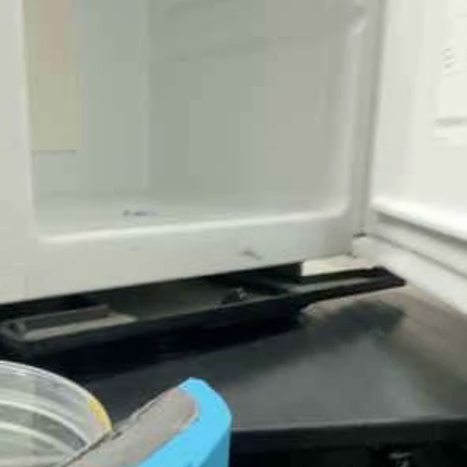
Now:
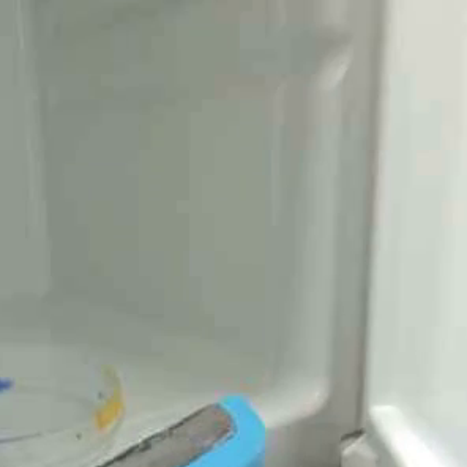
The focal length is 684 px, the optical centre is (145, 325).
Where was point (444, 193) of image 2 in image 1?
[410, 77]
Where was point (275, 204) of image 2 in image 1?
[321, 103]
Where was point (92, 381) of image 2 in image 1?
[209, 207]
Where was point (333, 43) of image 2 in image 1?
[357, 12]
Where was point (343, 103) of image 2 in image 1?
[362, 43]
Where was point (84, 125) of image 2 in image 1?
[187, 69]
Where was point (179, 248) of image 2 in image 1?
[254, 140]
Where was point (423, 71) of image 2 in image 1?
[403, 23]
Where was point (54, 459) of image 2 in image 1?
[211, 219]
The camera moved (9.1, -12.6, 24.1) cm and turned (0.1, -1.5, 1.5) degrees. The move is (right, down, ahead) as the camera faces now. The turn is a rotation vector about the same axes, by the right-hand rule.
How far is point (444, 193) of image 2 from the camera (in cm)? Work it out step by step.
In image 1: (410, 77)
Lens distortion: small
Without the rotation = (410, 77) rotated by (-0.1, 1.5, -1.5) degrees = (424, 69)
Shift in y = 69 - 193 = -124 px
Pixels from centre = 69 - 325 = -256 px
Depth = (focal length × move down - pixels from centre × move ahead) / shift = (684 × (-12.6) - (-256) × 24.1) / (-124) = (-8618.4 - (-6169.6)) / (-124) = -2448.8 / (-124) = 19.7 cm
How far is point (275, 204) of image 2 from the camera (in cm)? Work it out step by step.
In image 1: (321, 103)
Lens distortion: small
Without the rotation = (321, 103) rotated by (-0.1, 1.5, -1.5) degrees = (334, 98)
Shift in y = 98 - 204 = -106 px
Pixels from centre = 98 - 325 = -227 px
Depth = (focal length × move down - pixels from centre × move ahead) / shift = (684 × (-12.6) - (-227) × 24.1) / (-106) = (-8618.4 - (-5470.7)) / (-106) = -3147.7 / (-106) = 29.7 cm
